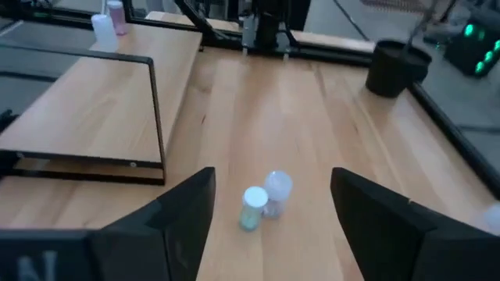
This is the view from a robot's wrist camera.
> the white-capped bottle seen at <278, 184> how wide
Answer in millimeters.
25
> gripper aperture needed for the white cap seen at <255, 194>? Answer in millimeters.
26
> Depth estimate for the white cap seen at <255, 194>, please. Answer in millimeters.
276
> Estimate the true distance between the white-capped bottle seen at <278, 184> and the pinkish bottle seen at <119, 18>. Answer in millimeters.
498
